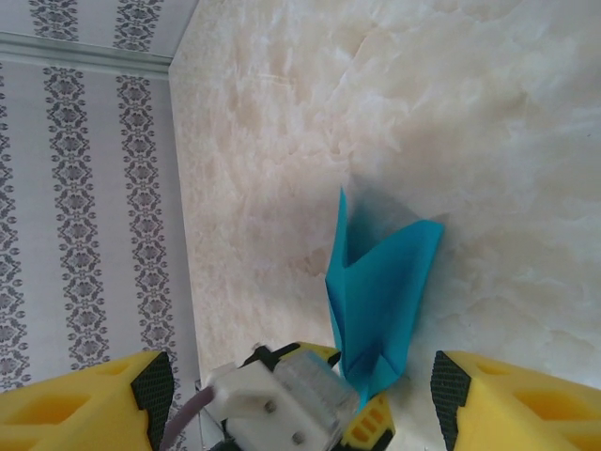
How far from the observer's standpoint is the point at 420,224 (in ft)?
0.795

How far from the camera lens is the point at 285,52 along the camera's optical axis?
1.231 feet

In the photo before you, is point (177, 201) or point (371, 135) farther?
point (177, 201)

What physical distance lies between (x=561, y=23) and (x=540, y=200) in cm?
8.1

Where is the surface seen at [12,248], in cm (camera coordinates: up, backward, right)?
(-3.6, -69.0, -54.4)

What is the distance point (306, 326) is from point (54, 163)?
653 mm

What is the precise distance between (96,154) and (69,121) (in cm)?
8.1

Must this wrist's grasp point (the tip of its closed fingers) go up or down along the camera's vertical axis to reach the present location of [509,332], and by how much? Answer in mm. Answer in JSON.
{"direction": "down", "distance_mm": 21}

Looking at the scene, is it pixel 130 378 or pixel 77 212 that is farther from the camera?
pixel 77 212

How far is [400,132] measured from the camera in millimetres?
255

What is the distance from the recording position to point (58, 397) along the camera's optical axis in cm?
7.1

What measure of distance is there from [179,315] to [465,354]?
82.0 cm

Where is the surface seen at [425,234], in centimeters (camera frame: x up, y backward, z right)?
(-0.3, -23.8, 8.1)

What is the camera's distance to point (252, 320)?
51.6 centimetres

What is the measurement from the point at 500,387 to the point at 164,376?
0.244 feet

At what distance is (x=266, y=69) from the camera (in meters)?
0.415

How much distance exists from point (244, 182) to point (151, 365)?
16.81 inches

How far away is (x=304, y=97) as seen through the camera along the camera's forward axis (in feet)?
1.161

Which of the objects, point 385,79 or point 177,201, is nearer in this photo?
point 385,79

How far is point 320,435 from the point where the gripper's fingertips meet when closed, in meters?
0.093

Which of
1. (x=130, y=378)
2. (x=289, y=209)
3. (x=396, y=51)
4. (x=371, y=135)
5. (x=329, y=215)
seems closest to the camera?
(x=130, y=378)

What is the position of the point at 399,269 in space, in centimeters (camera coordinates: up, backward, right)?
(-2.7, -25.6, 6.8)

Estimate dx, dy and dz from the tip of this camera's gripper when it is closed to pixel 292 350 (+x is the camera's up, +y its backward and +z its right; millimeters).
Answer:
(-30, -107, -5)

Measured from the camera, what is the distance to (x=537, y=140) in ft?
0.589

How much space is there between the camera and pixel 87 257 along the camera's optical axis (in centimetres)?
75.0

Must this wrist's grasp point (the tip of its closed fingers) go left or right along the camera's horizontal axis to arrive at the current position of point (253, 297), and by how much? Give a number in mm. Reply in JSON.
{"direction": "left", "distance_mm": 66}

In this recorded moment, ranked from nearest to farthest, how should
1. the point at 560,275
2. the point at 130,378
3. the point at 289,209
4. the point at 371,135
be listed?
1. the point at 130,378
2. the point at 560,275
3. the point at 371,135
4. the point at 289,209
